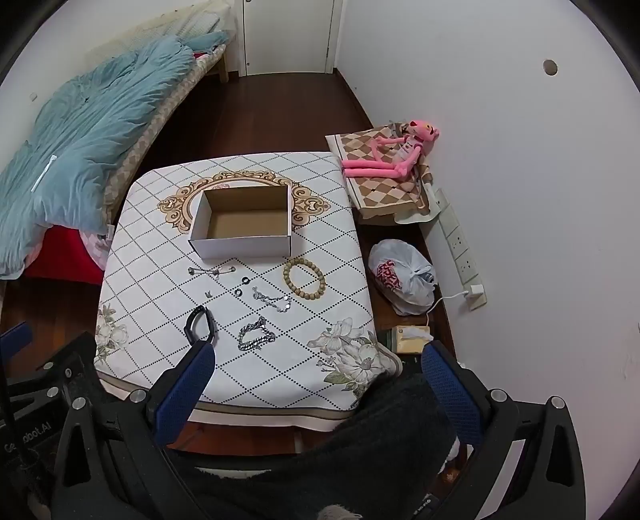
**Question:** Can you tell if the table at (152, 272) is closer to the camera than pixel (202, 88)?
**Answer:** yes

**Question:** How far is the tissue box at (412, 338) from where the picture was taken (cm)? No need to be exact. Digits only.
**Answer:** 76

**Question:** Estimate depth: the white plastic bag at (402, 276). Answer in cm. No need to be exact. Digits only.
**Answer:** 76

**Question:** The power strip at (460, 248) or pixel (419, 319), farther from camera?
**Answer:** pixel (419, 319)

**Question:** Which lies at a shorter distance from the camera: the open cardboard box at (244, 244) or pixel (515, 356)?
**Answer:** open cardboard box at (244, 244)

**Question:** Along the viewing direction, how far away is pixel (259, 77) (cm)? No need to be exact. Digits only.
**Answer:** 177

